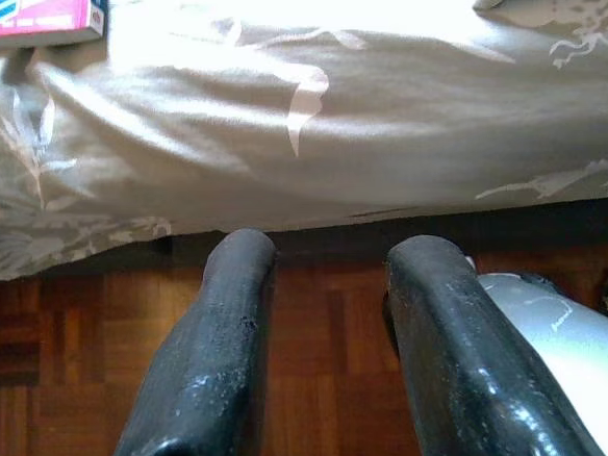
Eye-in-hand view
> Now determine: the wooden parquet floor at column 59, row 349 or pixel column 427, row 175, which is farther from the camera?
The wooden parquet floor at column 59, row 349 is further.
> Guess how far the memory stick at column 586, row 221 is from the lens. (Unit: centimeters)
I don't see the memory stick anywhere in the frame.
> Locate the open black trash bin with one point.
The camera can't see the open black trash bin from here.
